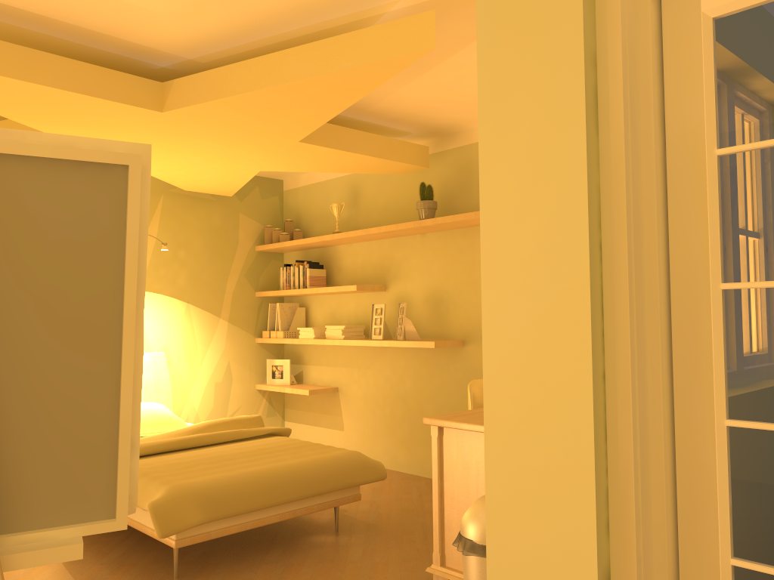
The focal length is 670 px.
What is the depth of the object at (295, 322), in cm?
568.8
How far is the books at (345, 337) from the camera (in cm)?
518.4
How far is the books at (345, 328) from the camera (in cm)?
520.1
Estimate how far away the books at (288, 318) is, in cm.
570.3
